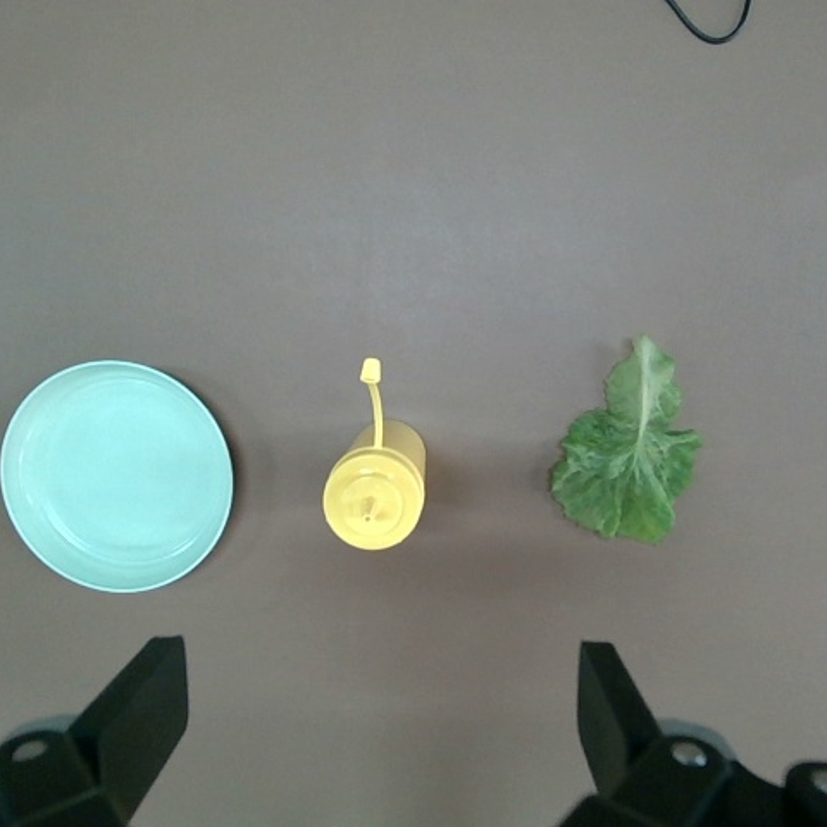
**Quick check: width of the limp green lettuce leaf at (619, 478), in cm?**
10.5

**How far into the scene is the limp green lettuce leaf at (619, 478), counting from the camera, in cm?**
55.6

